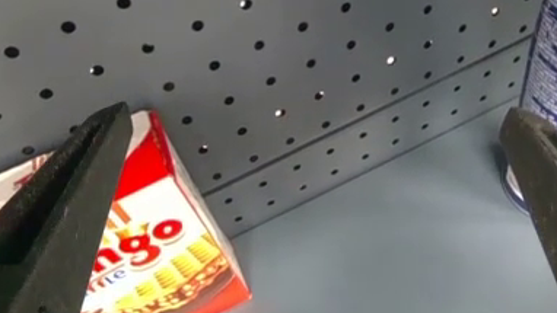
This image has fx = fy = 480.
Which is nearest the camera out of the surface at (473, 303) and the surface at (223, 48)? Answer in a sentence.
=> The surface at (223, 48) is in front.
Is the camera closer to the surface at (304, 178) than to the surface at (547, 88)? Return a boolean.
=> False
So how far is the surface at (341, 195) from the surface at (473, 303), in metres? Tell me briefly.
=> Just about 0.106 m.
